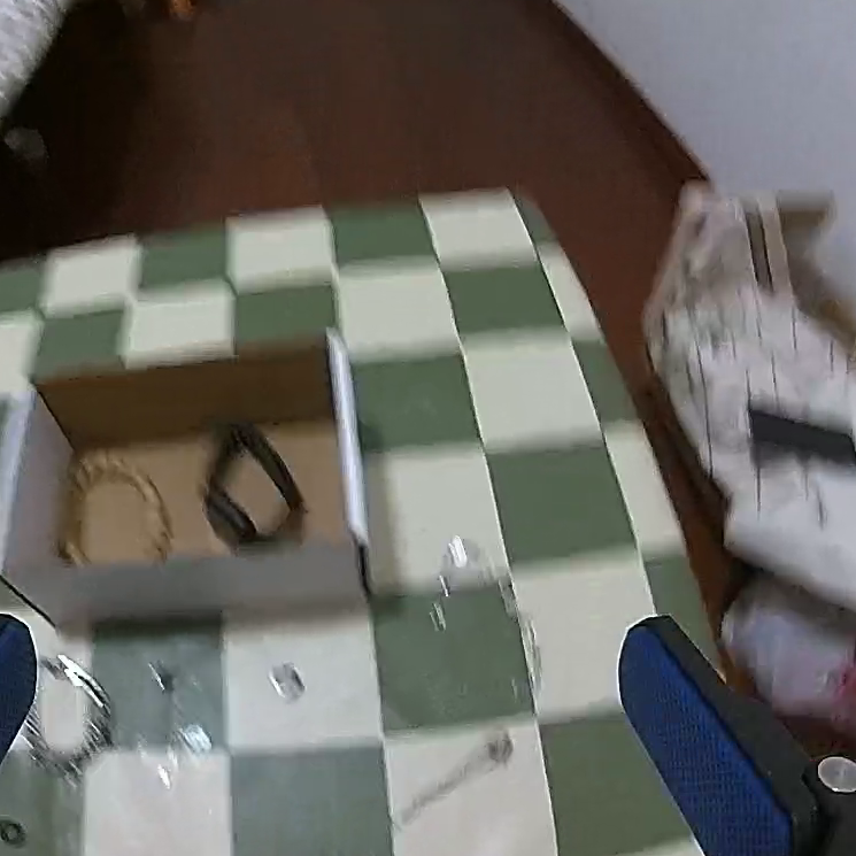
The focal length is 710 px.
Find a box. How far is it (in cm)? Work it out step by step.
Position in the image: (161, 418)
Opposite edges: (161, 366), (186, 615)
Size in pixels = √((186 − 161)² + (615 − 366)²) = 250 px
Physical size ≈ 13.4 cm
Depth = focal length × physical size ÷ size in pixels = 710 × 13.4 ÷ 250 = 38.1 cm
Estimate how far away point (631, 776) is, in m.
0.286
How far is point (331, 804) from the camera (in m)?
0.295
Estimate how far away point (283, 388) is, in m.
0.396
